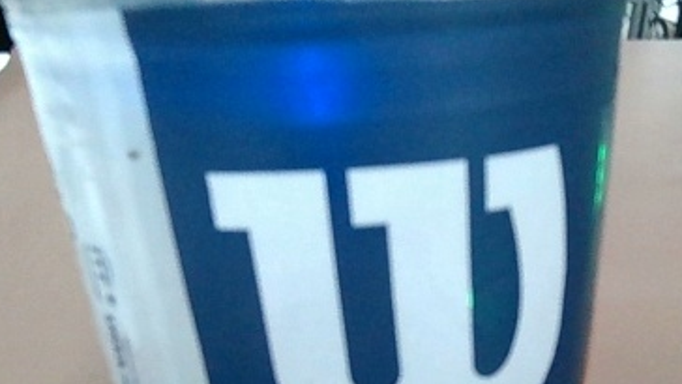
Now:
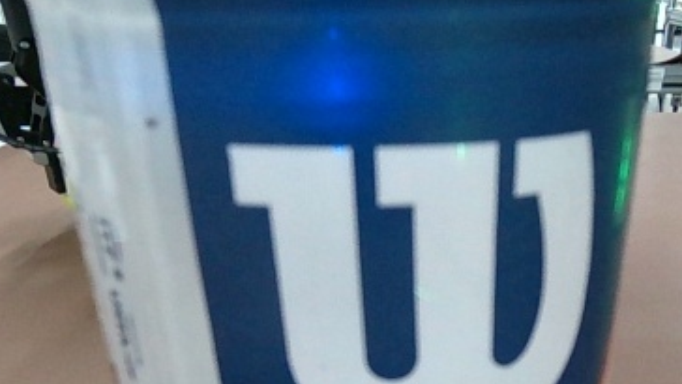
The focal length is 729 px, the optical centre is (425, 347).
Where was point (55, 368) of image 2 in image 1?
hidden
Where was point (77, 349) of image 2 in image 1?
hidden
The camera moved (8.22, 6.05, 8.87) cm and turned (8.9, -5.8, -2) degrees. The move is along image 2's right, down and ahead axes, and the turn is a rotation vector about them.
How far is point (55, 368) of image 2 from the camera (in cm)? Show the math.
Same point in image 1: hidden, so can't triangulate
Depth ≈ 41.4 cm
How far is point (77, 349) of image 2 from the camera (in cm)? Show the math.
Same point in image 1: hidden, so can't triangulate
Depth ≈ 43.2 cm
